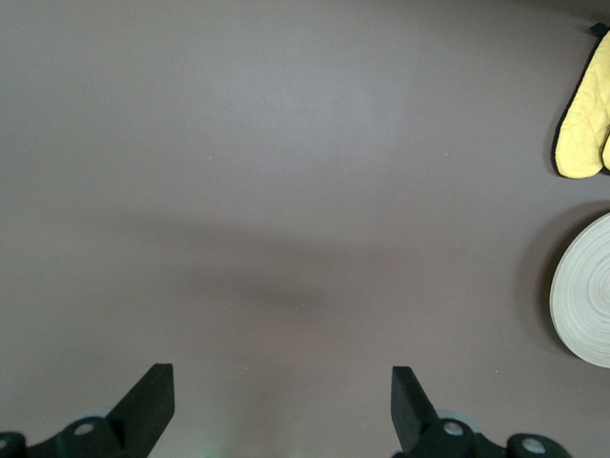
- sensor-to-spot at pixel x=114, y=121 distance: 0.551 metres
- sensor-to-spot at pixel x=465, y=67 distance: 0.570 metres
- sensor-to-spot at pixel x=576, y=256 distance: 0.619 metres
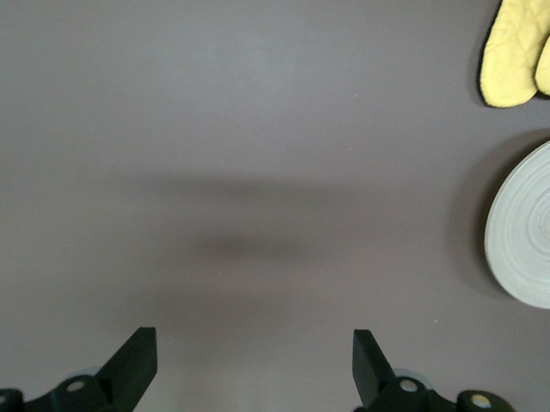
- sensor-to-spot at pixel x=16, y=188 distance: 0.481 metres
- sensor-to-spot at pixel x=363, y=190 distance: 0.517 metres
- sensor-to-spot at pixel x=494, y=180 distance: 0.527 metres
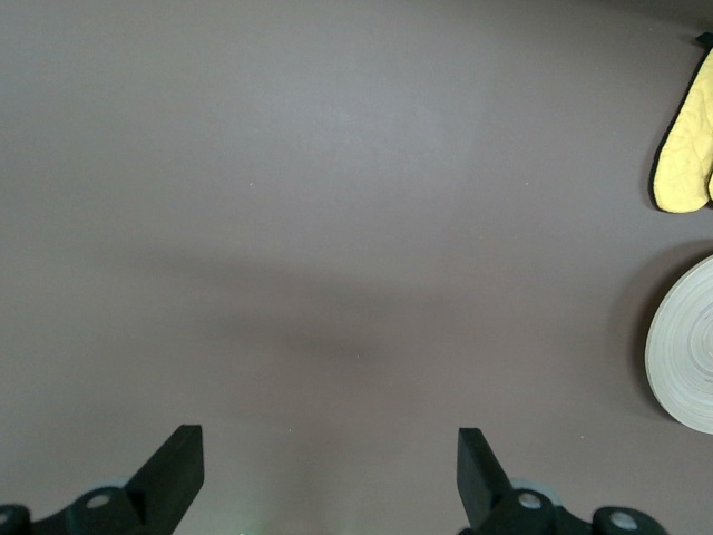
- sensor-to-spot at pixel x=696, y=258 distance: 0.638 metres
- sensor-to-spot at pixel x=575, y=506 distance: 0.714 metres
- sensor-to-spot at pixel x=355, y=220 distance: 0.590 metres
